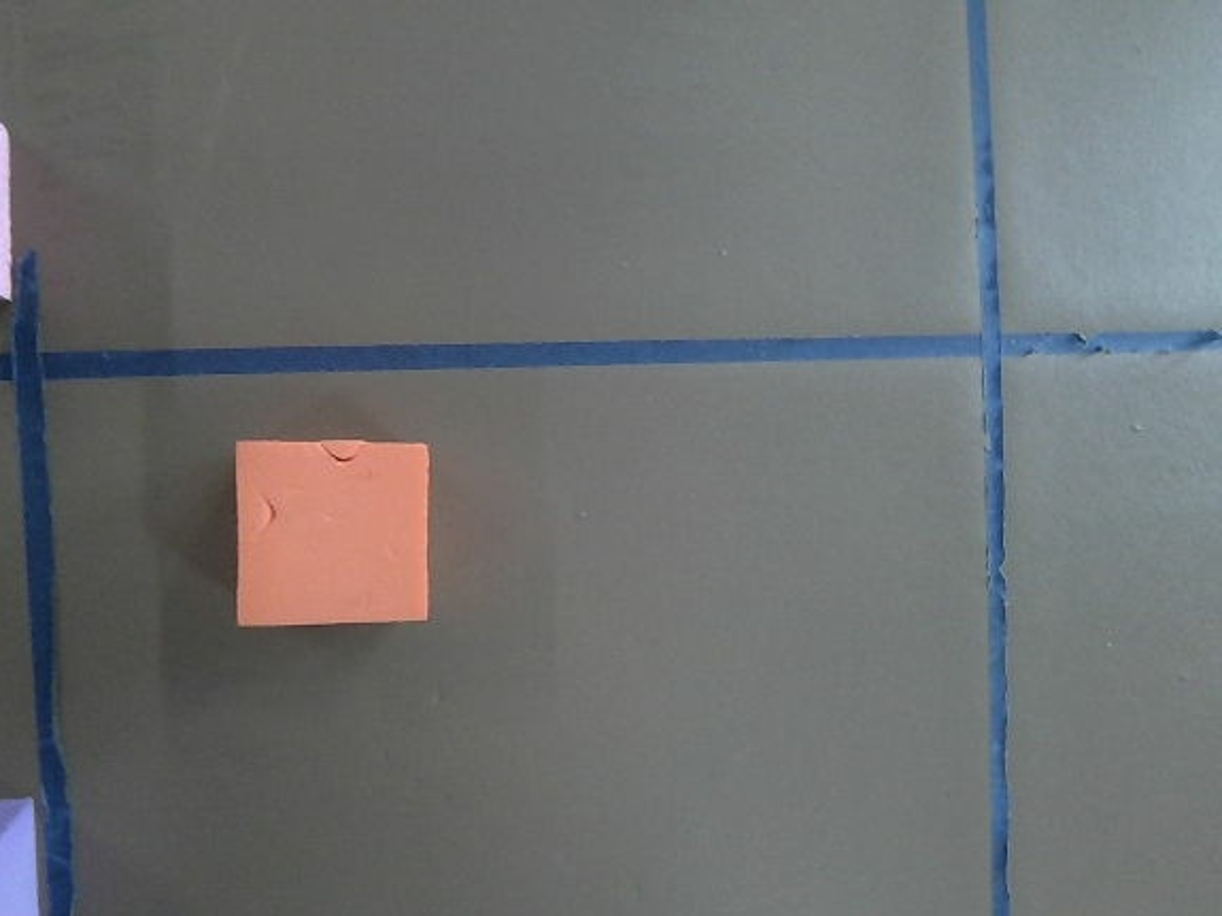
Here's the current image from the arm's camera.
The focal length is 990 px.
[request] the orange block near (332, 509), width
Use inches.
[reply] 2.3 inches.
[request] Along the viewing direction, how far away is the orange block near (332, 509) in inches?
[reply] 12.5 inches.
